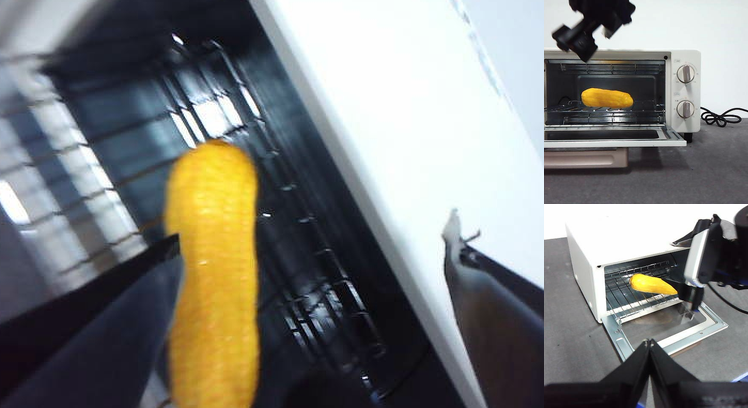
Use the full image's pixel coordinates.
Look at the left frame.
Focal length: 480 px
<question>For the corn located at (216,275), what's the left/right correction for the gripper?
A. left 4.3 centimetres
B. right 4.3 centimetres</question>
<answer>A</answer>
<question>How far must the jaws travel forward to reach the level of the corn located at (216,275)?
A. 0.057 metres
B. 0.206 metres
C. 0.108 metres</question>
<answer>A</answer>
